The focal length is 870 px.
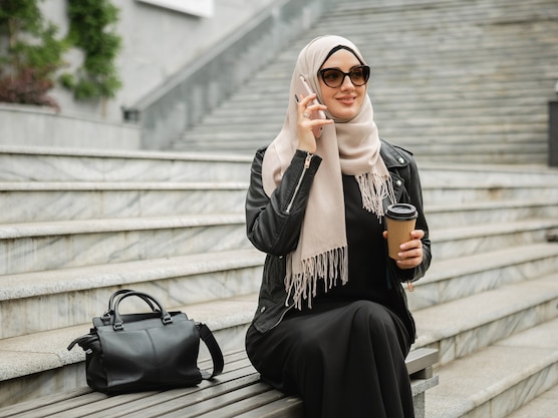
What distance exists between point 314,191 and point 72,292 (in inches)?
51.5

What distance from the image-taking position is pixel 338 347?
2.88m

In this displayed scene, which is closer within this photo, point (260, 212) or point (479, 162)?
point (260, 212)

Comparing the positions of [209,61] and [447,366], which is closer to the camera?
[447,366]

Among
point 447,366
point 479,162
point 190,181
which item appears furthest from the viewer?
point 479,162

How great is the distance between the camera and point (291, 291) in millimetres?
3075

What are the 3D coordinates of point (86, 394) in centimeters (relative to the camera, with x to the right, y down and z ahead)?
(-64, 62, 291)

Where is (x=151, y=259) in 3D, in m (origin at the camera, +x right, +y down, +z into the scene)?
(-0.70, 0.28, 4.78)

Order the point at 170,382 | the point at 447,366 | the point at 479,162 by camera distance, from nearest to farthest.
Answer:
the point at 170,382 → the point at 447,366 → the point at 479,162

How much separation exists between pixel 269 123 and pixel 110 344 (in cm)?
1034

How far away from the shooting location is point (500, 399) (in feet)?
14.3

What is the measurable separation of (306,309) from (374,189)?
0.50 m

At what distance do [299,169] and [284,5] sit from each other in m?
14.1

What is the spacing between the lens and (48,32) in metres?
12.4

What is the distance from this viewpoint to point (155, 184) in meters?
5.42

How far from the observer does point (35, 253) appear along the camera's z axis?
4.13 meters

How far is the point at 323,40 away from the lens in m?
3.10

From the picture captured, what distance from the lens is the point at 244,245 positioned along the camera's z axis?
17.8 ft

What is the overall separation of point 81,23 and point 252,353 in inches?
430

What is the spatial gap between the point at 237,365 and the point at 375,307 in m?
0.73

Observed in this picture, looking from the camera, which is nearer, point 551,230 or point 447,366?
point 447,366

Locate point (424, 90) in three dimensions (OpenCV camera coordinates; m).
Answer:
(2.28, -1.86, 13.69)

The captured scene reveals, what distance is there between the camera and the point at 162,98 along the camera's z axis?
512 inches
